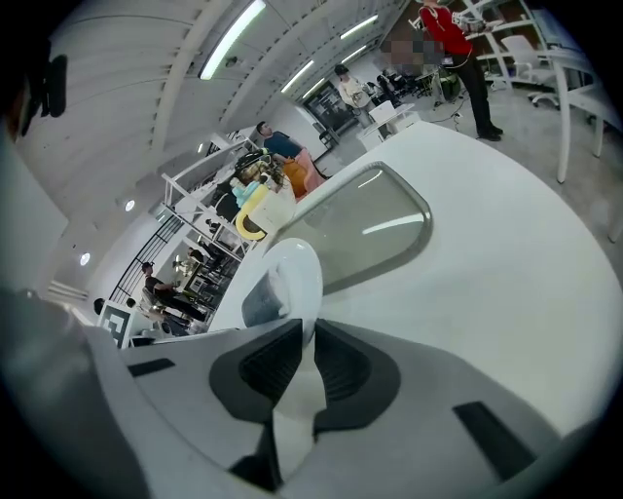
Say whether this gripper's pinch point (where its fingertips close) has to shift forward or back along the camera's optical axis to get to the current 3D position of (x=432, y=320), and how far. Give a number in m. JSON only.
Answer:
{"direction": "back", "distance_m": 0.024}

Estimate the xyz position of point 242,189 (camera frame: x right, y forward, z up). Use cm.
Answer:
(-19.1, 37.8, 15.9)

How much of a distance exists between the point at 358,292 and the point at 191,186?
8.923 feet

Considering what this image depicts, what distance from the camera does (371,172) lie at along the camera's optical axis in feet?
0.897

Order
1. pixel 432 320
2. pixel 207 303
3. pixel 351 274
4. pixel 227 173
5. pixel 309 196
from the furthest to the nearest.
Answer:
pixel 207 303 → pixel 227 173 → pixel 309 196 → pixel 351 274 → pixel 432 320

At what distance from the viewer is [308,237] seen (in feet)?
0.982

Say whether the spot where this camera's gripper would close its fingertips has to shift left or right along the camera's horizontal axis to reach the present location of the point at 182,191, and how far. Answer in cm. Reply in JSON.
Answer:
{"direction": "left", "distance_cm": 154.4}

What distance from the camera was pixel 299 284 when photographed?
0.435ft

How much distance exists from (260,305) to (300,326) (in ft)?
0.203

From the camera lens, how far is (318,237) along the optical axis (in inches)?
10.56

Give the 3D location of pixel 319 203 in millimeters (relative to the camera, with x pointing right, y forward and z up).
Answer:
(23, 368, 110)

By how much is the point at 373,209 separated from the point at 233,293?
1.634 ft

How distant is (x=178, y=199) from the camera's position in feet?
5.462

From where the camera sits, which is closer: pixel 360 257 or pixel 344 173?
pixel 360 257

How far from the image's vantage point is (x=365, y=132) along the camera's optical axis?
74.21 inches

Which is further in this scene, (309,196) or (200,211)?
(200,211)

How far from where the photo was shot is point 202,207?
153.8 centimetres

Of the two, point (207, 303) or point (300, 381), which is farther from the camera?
point (207, 303)

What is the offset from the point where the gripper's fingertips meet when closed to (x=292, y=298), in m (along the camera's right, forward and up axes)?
(-0.010, 0.024, 0.005)

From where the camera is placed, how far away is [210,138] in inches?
99.28

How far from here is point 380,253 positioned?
0.150 m

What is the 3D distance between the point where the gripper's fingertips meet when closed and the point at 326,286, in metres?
0.078

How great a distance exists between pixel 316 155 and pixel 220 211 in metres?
5.330

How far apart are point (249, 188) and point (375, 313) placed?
428 millimetres

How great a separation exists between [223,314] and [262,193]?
41.1cm

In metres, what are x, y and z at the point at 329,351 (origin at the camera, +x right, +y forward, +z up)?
(0.012, 0.084, -0.069)

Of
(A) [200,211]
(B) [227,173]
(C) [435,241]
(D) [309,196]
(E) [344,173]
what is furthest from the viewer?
(B) [227,173]
